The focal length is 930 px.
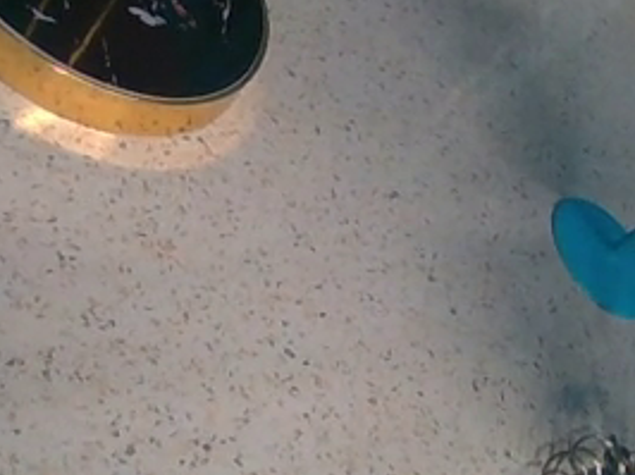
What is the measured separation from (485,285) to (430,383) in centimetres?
7.8

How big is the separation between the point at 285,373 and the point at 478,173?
0.198 m

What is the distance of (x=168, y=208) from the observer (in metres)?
0.353

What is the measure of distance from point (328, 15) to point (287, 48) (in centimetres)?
4.9

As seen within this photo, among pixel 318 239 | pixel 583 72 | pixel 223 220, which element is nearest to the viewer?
pixel 223 220

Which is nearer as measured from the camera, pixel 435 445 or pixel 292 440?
pixel 292 440

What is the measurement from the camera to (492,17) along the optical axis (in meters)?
0.602

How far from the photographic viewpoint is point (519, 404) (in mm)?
419

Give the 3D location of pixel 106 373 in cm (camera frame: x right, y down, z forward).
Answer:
(-6.9, 4.5, 29.8)

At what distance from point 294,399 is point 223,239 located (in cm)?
6.9

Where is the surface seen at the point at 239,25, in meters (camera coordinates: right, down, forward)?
(-0.034, -0.090, 0.406)

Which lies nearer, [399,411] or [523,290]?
[399,411]

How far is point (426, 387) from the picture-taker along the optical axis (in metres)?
0.388

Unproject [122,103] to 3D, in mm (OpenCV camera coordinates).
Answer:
(-73, -49, 346)

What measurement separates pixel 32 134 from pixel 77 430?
114 millimetres

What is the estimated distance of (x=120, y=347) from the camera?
0.306m

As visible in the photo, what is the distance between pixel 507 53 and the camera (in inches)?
23.22

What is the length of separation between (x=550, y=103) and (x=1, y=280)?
0.392 meters

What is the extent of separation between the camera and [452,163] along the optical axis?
1.603 feet

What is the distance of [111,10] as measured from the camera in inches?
14.23

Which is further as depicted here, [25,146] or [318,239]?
[318,239]

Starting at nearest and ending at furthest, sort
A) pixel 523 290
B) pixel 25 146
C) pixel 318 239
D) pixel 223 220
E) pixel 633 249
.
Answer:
pixel 25 146 < pixel 223 220 < pixel 318 239 < pixel 523 290 < pixel 633 249

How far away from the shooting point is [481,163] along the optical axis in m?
0.506
